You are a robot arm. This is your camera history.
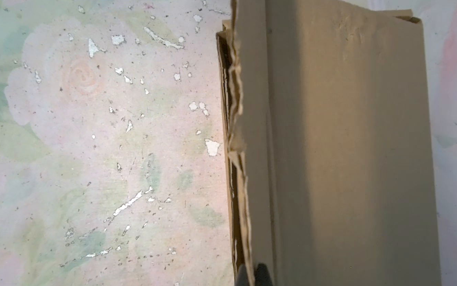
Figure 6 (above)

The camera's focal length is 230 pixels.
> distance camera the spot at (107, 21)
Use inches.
approximately 9.2 inches
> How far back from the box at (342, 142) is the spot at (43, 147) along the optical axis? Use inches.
approximately 3.5 inches
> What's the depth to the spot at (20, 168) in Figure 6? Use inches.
approximately 9.1 inches
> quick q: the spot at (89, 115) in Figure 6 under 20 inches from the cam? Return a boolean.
true
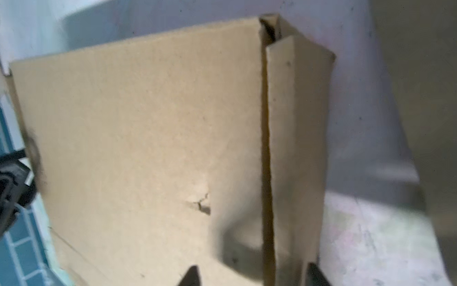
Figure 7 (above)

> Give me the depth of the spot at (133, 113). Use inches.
approximately 4.9 inches
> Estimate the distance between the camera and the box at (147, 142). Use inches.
approximately 4.9 inches
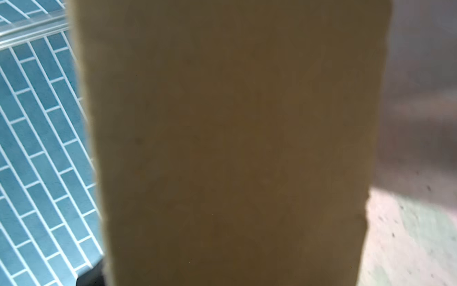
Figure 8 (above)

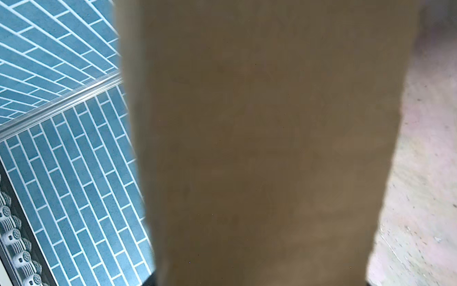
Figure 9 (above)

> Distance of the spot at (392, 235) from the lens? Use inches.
approximately 8.9 inches
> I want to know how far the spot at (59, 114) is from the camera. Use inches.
approximately 34.7 inches
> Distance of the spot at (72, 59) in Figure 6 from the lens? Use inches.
approximately 9.2 inches
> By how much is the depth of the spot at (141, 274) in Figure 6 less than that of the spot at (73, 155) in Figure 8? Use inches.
18.5 inches
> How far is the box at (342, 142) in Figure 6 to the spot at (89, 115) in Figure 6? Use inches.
approximately 8.8 inches
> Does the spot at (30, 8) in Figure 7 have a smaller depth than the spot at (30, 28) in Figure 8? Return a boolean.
true
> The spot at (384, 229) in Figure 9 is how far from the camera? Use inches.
approximately 9.4 inches
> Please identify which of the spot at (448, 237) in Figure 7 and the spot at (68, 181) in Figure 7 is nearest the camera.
the spot at (448, 237) in Figure 7
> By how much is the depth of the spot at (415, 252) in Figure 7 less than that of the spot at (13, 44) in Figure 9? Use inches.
18.6 inches
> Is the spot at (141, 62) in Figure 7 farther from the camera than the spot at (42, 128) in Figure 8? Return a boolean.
false
